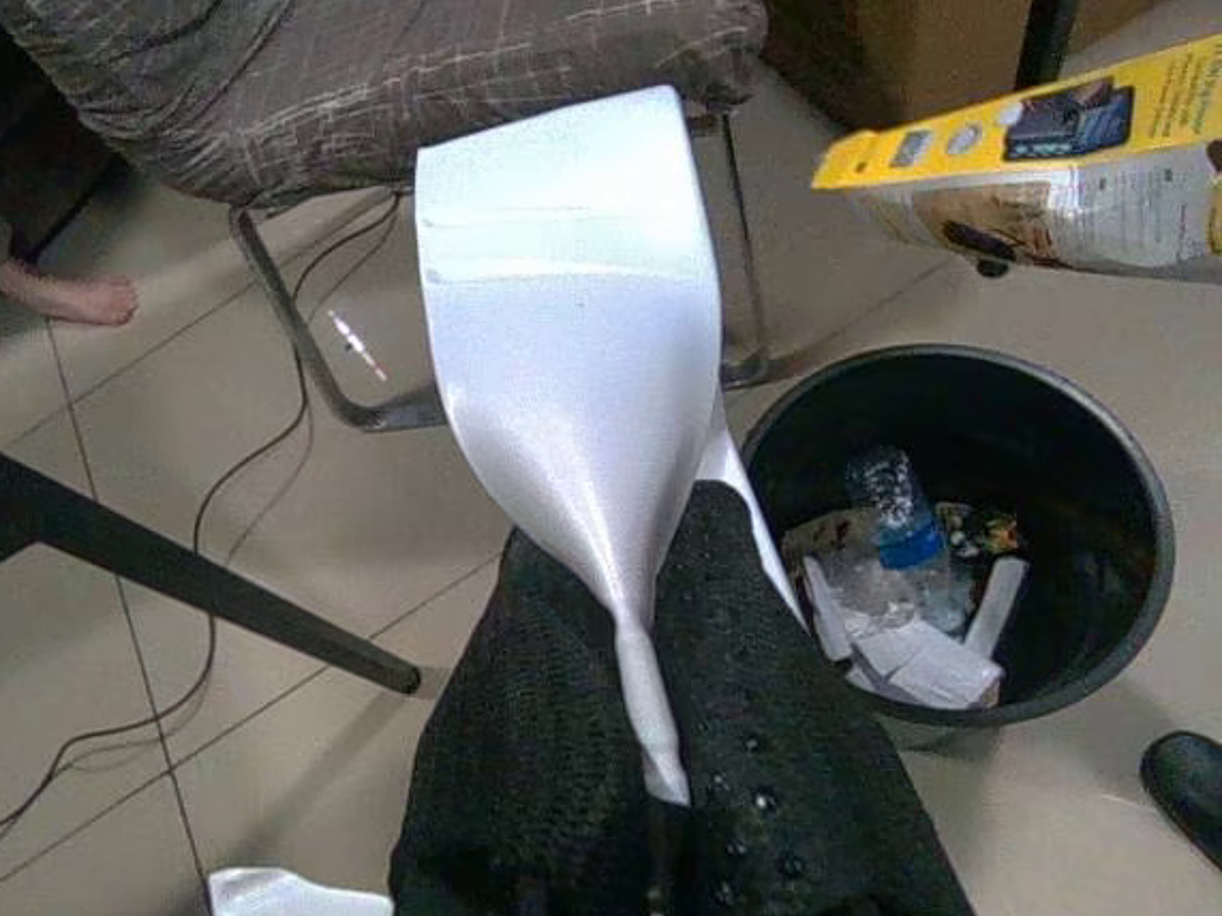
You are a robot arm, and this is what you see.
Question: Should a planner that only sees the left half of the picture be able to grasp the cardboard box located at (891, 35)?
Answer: no

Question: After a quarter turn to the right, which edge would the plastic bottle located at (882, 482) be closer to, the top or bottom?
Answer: bottom

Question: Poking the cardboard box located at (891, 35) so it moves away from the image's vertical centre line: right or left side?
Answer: left

